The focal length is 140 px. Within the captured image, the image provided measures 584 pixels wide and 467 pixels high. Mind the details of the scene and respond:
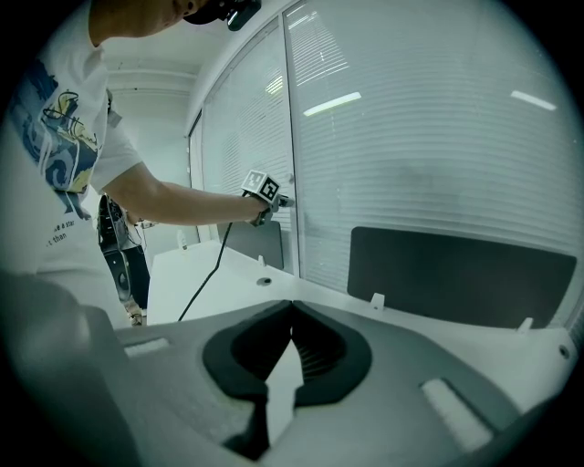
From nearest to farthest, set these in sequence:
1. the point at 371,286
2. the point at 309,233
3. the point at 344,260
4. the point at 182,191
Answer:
the point at 182,191, the point at 371,286, the point at 344,260, the point at 309,233

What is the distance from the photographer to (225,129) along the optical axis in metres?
0.777

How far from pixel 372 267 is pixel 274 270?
1.480 ft

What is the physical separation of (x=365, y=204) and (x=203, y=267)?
858mm

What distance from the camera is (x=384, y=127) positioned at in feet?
0.918

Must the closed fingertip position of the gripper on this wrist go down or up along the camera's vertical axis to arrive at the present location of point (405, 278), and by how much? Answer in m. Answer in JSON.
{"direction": "down", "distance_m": 0.068}

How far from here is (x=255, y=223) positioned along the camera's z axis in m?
0.415

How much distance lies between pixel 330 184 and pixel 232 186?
673mm

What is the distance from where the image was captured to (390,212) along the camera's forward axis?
0.330m

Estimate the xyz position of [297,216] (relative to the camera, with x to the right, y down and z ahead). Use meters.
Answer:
(0.015, -0.064, 0.534)

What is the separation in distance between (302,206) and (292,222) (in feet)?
0.249

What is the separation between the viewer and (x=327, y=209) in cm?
45.4

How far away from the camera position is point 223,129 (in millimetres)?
808

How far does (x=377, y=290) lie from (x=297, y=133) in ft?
1.993

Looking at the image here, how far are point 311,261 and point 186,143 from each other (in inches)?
106.40

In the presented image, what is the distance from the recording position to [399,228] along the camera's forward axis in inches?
12.57

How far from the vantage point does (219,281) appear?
58.0 centimetres

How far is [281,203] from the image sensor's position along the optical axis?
1.445 feet

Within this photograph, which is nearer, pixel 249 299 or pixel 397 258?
pixel 397 258

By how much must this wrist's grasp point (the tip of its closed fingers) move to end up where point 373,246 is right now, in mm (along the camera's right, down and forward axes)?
(227, -15, 238)

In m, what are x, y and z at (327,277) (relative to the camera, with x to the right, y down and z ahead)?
(0.130, 0.171, 0.504)

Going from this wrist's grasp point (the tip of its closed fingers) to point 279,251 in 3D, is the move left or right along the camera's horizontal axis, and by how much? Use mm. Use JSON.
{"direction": "left", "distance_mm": 53}

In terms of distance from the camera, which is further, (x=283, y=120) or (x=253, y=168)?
(x=253, y=168)

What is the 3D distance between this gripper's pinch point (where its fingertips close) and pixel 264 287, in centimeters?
47.0

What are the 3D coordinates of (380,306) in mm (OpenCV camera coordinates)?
(262, 221, 342)

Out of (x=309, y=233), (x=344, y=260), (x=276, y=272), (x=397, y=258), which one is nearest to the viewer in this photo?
(x=397, y=258)
